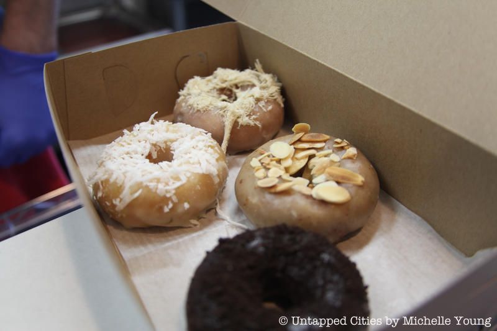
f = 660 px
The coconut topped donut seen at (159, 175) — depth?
About 40.2 centimetres.
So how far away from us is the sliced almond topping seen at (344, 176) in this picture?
39.8 centimetres.
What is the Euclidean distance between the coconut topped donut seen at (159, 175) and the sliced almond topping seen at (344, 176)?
Somewhere around 11.3 centimetres.
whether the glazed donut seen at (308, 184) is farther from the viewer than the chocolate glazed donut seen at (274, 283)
Yes
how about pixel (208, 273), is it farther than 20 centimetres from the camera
Yes
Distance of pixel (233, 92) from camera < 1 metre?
Yes
